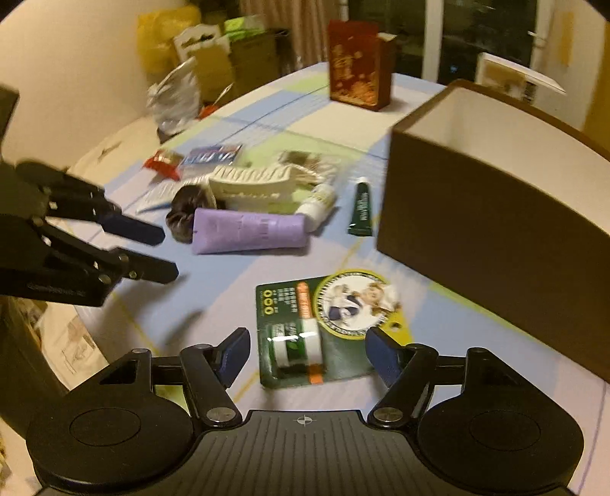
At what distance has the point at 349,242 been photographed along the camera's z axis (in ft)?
0.861

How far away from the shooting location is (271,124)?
1.457 ft

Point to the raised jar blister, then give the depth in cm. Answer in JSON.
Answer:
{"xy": [299, 345], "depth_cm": 17.4}

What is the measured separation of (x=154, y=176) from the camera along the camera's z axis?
0.373 m

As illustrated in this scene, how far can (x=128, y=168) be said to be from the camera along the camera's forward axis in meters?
0.405

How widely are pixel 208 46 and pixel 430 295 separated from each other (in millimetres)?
1336

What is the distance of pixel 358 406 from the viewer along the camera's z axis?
17.2cm

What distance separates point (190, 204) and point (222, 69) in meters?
1.125

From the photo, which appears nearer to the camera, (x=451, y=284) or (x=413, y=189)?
(x=413, y=189)

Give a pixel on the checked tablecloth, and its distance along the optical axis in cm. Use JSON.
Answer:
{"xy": [236, 305], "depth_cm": 22.9}

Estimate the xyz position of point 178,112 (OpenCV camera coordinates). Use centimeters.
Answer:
(-55.1, -67.0, 104.0)

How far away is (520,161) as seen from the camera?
0.950 feet

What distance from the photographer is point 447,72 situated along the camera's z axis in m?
1.310

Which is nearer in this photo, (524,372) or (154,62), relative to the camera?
(524,372)

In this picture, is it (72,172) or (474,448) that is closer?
(474,448)

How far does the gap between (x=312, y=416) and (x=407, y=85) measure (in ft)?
2.370

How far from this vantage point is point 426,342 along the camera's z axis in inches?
7.70

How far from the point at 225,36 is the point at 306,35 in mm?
609

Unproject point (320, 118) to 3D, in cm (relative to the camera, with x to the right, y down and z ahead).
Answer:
(2.8, -25.2, 44.5)
